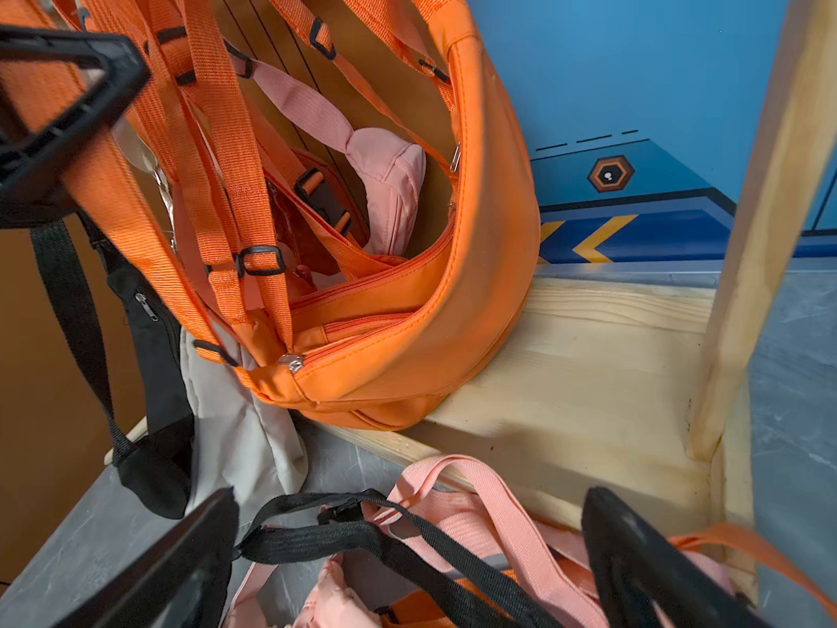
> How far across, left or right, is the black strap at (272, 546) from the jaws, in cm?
Roughly 12 cm left.
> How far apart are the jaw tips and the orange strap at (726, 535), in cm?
Roughly 24 cm.
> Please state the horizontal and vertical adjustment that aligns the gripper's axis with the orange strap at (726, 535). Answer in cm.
Move 19 cm right and 12 cm down.
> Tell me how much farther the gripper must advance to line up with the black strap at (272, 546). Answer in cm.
12 cm in the pointing direction.
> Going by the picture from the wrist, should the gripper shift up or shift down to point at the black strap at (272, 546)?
Down, in the image.
